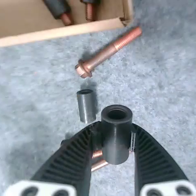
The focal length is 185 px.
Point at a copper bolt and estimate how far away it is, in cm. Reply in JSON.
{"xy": [108, 53], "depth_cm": 18.2}
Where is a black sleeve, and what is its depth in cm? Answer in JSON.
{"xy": [115, 140], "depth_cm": 11.5}
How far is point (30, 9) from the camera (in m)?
0.181
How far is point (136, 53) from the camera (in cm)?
19.0
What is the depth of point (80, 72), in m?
0.184
